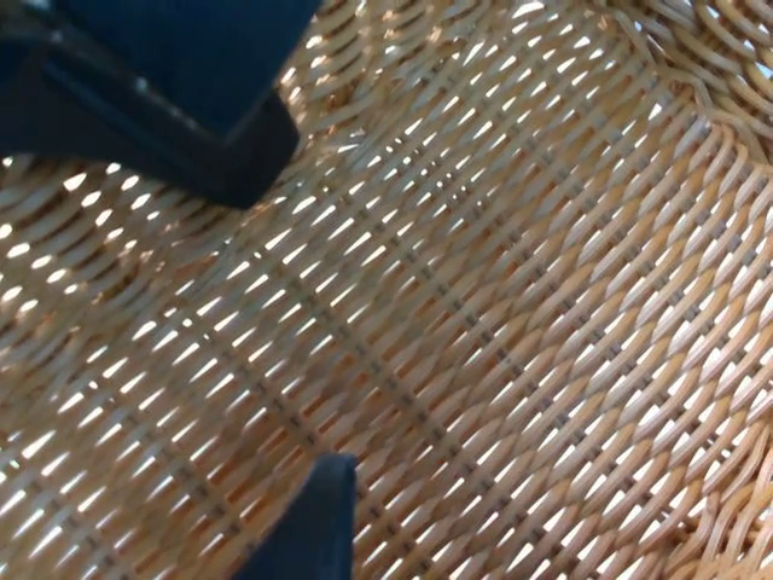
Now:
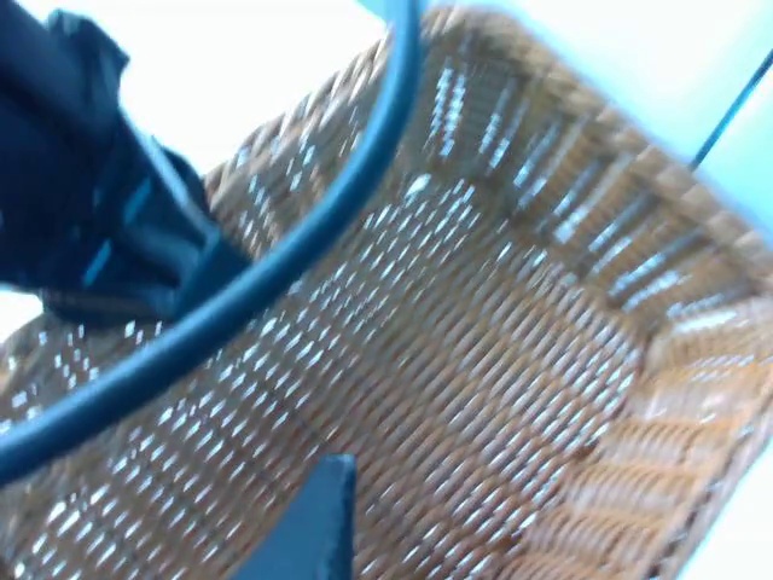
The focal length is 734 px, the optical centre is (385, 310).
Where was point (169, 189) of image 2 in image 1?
moved
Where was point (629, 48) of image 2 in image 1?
out of view
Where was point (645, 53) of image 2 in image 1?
out of view
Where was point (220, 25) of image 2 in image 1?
out of view
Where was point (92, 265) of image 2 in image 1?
moved
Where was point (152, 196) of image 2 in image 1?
moved
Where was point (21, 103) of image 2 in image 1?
moved
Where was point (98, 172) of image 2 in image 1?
moved
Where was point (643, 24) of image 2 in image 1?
out of view
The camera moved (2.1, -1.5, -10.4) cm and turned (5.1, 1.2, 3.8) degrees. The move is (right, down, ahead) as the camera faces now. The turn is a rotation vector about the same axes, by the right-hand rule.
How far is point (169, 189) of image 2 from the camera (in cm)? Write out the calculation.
In image 1: it moved, so can't triangulate
Depth by eye ≈ 20.3 cm
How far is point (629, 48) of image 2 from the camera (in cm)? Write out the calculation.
In image 1: out of view, so can't triangulate
Depth by eye ≈ 50.8 cm
